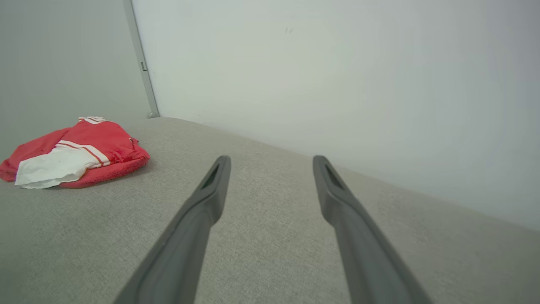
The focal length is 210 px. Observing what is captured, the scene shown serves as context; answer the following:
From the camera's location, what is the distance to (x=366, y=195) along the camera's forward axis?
0.354 metres

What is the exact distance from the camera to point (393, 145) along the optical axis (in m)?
0.522

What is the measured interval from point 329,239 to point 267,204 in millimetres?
102

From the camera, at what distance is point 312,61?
0.539 m

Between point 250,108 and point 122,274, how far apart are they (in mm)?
562

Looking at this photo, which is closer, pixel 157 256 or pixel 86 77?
pixel 157 256

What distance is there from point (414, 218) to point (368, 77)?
332 millimetres

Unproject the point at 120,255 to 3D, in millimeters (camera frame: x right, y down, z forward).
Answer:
(-181, 129, 243)

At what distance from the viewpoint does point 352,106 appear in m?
0.533

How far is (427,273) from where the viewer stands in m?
0.234

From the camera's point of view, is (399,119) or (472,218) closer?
(472,218)

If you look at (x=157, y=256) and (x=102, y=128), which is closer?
(x=157, y=256)

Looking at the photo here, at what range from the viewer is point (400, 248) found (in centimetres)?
26.0

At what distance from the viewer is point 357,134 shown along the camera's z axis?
55.5 cm

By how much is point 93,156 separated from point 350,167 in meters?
0.609

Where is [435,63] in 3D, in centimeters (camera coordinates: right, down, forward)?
(35.0, -17.9, 41.8)

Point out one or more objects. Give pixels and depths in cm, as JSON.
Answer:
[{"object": "garment", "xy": [80, 154], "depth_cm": 38.0}]

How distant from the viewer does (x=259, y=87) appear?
2.130 feet
